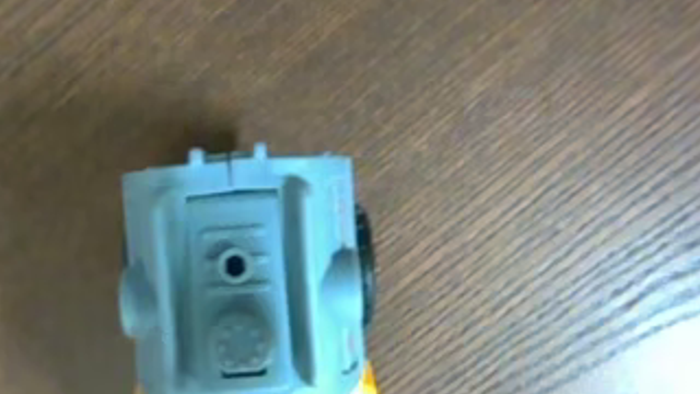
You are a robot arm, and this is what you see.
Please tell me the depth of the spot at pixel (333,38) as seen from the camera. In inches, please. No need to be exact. Around 8 in
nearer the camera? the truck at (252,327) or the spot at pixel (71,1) The truck at (252,327)
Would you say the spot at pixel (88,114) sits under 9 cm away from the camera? Nope
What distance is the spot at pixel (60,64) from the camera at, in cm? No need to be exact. Around 19 cm
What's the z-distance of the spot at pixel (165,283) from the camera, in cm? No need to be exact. Around 13 cm
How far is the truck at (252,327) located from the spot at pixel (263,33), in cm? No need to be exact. Around 10 cm
